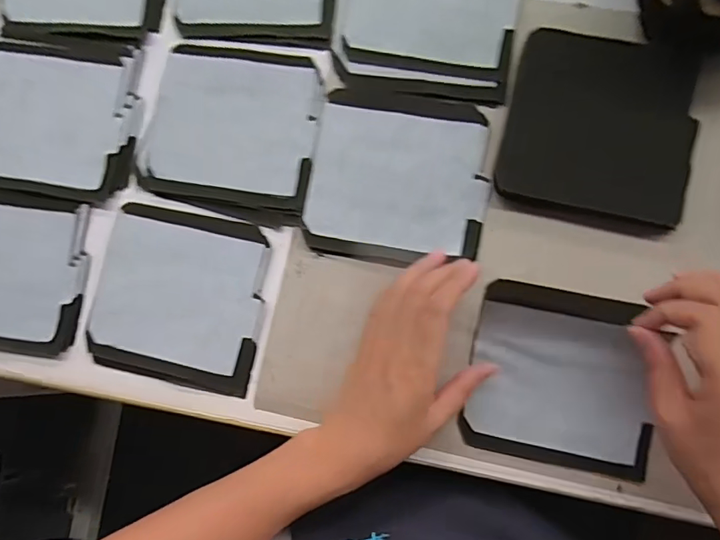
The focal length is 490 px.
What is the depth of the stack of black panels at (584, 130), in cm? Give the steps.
Opposite edges: (507, 112), (694, 149)
Real span ~ 14.4 cm
Span in the image = sqrt((694 - 507)**2 + (149 - 112)**2) = 191 px
Depth = focal length * real span / span in the image = 490 * 14.4 / 191 = 36.9 cm
